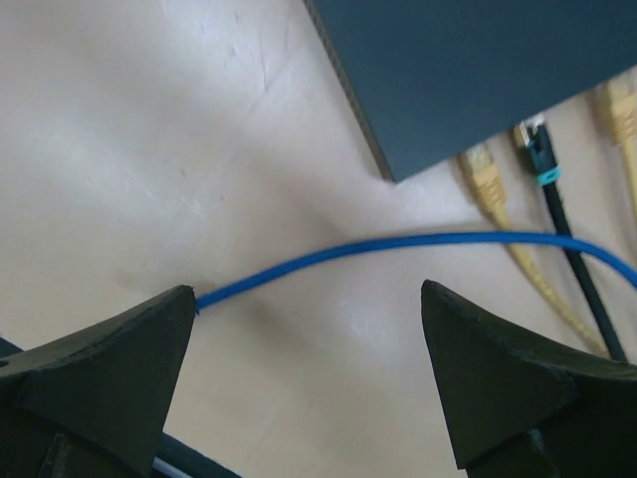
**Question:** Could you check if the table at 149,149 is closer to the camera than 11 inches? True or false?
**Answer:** True.

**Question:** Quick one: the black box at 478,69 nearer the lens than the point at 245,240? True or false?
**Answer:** True.

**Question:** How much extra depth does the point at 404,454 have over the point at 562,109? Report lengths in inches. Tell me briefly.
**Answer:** 1.5 inches farther.

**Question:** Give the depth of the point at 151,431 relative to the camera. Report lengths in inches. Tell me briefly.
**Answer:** 4.4 inches from the camera.

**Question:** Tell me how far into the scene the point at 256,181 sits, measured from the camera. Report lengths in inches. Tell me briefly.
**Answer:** Roughly 7.7 inches.

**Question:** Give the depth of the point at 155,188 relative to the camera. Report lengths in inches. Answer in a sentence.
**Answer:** It's 7.6 inches away.

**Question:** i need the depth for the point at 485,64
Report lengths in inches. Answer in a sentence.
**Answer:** That's 6.8 inches.

